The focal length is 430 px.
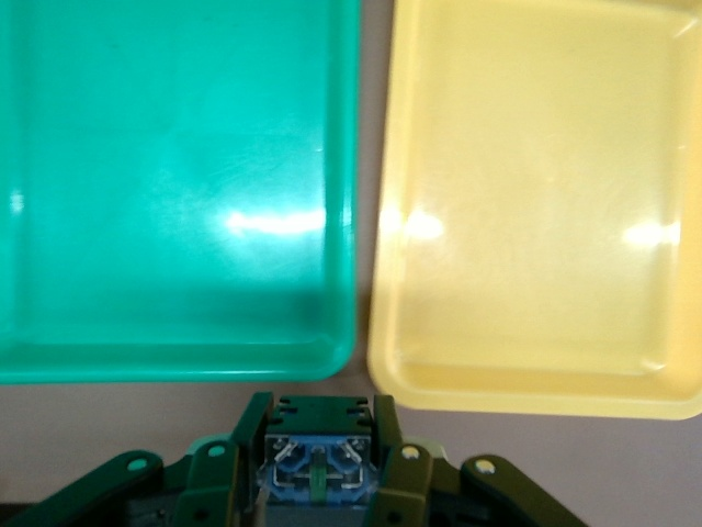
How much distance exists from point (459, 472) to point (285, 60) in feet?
0.94

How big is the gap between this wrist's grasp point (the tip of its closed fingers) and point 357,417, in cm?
2.6

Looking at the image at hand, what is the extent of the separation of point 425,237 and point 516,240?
0.07 metres

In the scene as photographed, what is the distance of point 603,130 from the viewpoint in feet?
1.06

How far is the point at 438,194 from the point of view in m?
0.31

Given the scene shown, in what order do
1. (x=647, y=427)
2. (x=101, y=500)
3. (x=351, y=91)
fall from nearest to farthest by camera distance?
(x=101, y=500), (x=351, y=91), (x=647, y=427)

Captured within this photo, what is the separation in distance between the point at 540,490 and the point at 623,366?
0.28 m

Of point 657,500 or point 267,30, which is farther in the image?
point 657,500

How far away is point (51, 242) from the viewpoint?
288mm

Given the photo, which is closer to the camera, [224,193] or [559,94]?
[224,193]

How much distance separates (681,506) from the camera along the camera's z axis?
335 mm

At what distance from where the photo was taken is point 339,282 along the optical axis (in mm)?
293

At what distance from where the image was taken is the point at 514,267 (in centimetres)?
31.9

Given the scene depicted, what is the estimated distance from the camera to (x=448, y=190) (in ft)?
1.02

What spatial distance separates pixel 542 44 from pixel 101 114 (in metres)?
0.32

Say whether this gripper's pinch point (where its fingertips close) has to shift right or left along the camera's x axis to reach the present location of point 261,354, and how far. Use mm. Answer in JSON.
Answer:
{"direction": "left", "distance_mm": 53}

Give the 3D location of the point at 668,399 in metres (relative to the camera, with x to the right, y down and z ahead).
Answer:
(0.233, 0.099, 0.311)

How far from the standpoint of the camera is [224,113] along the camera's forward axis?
29.6 cm

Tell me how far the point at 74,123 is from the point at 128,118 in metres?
0.04

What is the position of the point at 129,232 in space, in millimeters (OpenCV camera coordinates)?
(-155, -23, 293)

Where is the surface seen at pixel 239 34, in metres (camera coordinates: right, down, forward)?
(-0.080, -0.162, 0.296)

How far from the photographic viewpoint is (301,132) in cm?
30.1

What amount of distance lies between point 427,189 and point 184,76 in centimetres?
18.8

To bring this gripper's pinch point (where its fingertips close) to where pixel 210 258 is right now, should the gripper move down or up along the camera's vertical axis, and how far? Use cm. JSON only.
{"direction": "up", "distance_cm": 6.4}

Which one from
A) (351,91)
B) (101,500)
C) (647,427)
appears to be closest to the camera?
(101,500)

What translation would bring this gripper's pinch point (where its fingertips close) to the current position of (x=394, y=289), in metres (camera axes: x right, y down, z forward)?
(0.038, -0.044, 0.124)

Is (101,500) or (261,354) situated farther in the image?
(261,354)
